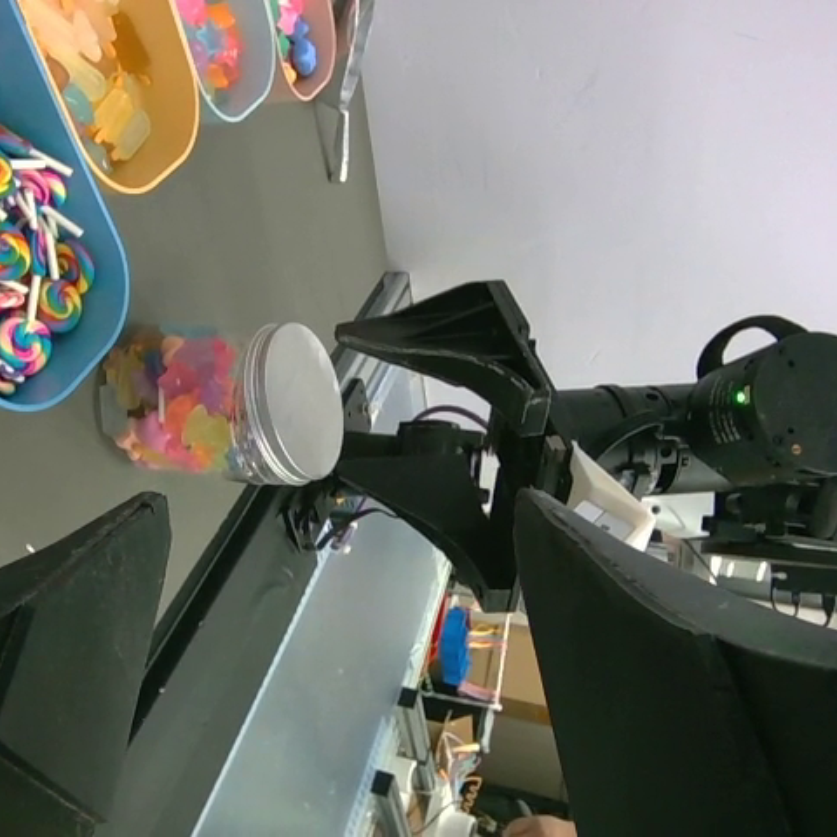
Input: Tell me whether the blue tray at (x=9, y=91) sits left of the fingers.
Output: Yes
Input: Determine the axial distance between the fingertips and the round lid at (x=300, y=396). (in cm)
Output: 15.7
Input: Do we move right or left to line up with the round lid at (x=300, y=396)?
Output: left
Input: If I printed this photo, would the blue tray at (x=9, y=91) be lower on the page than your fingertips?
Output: No
